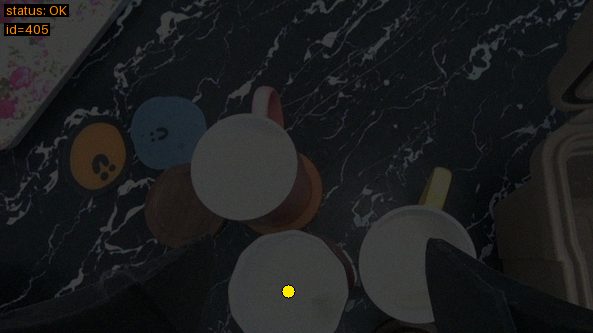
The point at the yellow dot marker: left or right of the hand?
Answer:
Left
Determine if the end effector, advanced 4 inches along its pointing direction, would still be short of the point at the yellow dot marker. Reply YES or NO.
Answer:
NO
